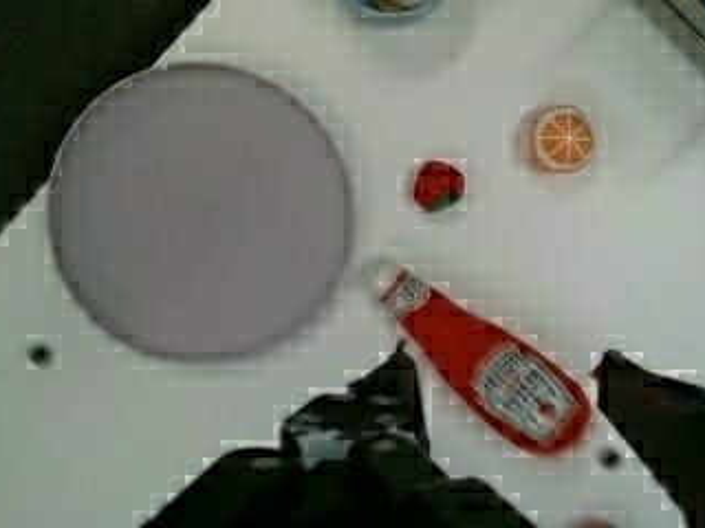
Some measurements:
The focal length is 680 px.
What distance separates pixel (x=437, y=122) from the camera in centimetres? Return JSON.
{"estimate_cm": 58.0}

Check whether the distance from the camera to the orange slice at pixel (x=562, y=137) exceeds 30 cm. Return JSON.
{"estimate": true}

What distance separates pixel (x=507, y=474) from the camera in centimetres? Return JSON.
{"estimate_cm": 58.4}

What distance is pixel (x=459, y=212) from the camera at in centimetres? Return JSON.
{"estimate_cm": 58.1}

